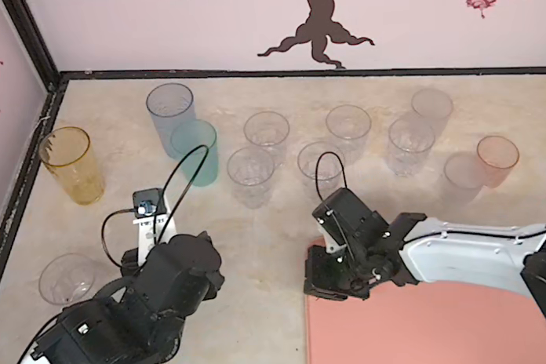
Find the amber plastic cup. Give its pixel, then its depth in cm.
(72, 160), 92.1 cm
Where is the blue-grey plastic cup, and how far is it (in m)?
(170, 106), 1.043 m
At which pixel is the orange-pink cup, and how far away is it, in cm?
(498, 155), 100.6 cm
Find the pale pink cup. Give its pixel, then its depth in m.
(464, 172), 0.988 m
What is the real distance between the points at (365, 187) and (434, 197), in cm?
12.7
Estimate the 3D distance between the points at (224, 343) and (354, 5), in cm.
69.0
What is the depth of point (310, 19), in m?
1.19
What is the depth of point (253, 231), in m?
1.01
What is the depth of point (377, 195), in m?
1.06
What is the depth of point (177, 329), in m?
0.56
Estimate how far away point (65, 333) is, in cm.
50.6
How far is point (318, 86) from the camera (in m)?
1.22
